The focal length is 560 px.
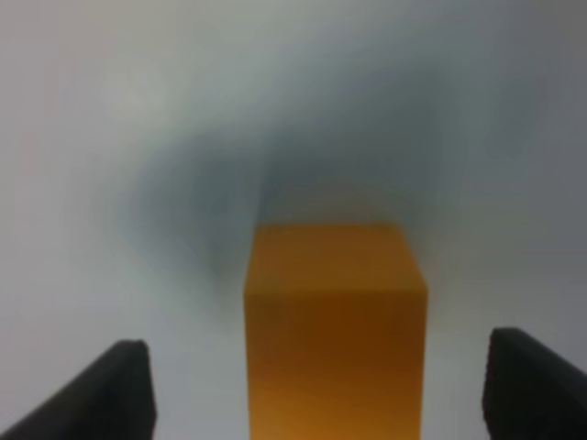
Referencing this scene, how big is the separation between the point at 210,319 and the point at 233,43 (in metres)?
0.081

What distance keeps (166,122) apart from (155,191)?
0.020 m

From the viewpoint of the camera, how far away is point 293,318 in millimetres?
123

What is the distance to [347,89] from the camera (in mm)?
151

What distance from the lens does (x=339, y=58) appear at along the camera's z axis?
0.148 m

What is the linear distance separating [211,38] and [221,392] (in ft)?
0.356

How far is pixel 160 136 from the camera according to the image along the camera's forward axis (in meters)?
0.153

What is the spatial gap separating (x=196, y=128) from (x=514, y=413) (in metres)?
0.103

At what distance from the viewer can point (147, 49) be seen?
146 mm

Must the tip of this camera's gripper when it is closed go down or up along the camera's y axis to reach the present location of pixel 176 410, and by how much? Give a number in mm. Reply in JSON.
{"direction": "down", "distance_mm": 32}

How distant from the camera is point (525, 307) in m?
0.173

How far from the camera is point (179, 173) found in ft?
0.515

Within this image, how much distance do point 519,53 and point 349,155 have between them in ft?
0.169

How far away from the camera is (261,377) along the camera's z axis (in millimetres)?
127

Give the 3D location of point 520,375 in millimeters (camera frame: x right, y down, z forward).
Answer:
(41, 28, 102)

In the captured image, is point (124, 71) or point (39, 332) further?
point (39, 332)

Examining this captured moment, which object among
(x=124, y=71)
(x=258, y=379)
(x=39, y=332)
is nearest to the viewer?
(x=258, y=379)

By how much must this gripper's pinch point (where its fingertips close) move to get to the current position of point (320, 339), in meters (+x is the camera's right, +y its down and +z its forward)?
(0.003, -0.003, 0.004)

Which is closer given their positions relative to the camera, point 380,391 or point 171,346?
point 380,391

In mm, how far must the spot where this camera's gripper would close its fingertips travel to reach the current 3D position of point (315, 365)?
7

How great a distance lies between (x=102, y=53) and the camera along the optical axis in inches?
5.76

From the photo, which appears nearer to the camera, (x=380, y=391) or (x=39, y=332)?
(x=380, y=391)

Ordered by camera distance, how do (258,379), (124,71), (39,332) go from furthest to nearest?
1. (39,332)
2. (124,71)
3. (258,379)

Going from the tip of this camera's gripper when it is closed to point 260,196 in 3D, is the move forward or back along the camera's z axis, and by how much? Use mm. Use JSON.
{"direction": "forward", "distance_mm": 40}

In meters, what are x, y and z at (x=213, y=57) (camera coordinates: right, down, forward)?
(-0.022, -0.043, 0.147)

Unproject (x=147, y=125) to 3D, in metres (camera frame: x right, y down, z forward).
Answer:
(-0.040, -0.026, 0.152)

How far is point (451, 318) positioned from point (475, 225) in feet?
0.102
